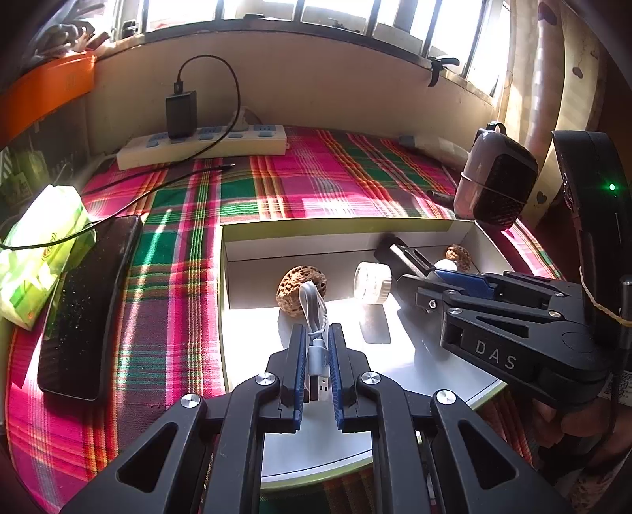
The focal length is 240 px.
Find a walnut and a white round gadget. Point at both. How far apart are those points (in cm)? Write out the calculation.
Walnut: pixel (457, 254), depth ≈ 19.0 cm
White round gadget: pixel (371, 280), depth ≈ 14.9 cm
Difference across the image ≈ 9.3 cm
Depth difference = 19.0 - 14.9 = 4.1 cm
Straight-line distance = √(difference across the image² + depth difference²) = √(9.3² + 4.1²) = 10.2 cm
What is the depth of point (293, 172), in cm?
28.1
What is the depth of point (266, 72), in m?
0.317
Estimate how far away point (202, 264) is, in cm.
16.7
